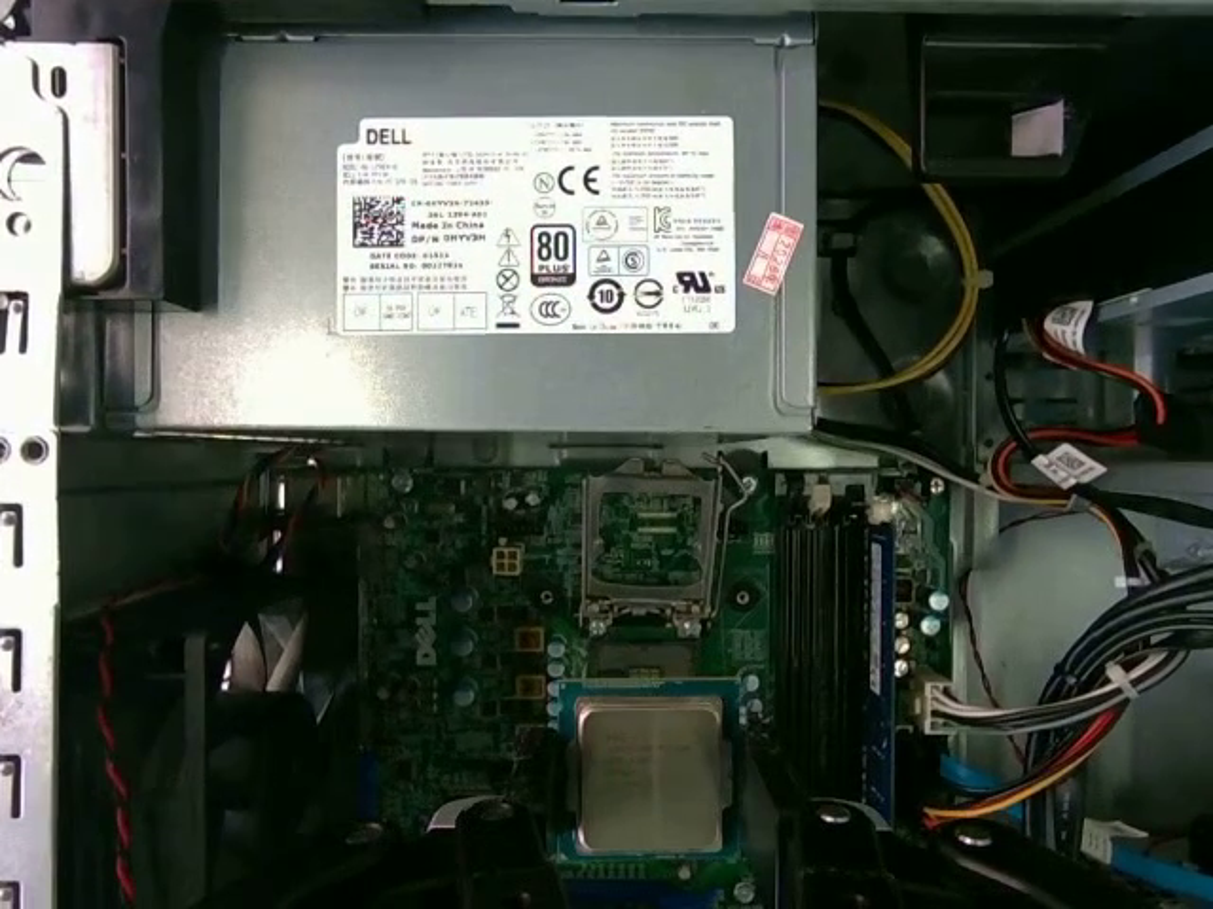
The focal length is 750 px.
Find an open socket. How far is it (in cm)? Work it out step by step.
Pixel: (651, 538)
Edges: (584, 546), (715, 550)
Apparent size = sqrt((715 - 584)^2 + (550 - 546)^2) = 131 px
Physical size ≈ 4.8 cm
Depth = focal length * physical size / apparent size = 750 * 4.8 / 131 = 27.5 cm
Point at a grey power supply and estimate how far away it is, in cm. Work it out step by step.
Pixel: (514, 228)
Edges: (216, 221), (813, 225)
Apparent size = sqrt((813 - 216)^2 + (225 - 221)^2) = 597 px
Physical size ≈ 11.7 cm
Depth = focal length * physical size / apparent size = 750 * 11.7 / 597 = 14.7 cm
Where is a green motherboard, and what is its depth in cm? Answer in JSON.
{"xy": [455, 589], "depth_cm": 28.5}
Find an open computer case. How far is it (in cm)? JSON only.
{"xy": [31, 474], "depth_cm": 13.1}
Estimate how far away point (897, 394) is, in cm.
29.5
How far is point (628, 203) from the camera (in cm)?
14.6
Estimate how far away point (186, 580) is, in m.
0.19
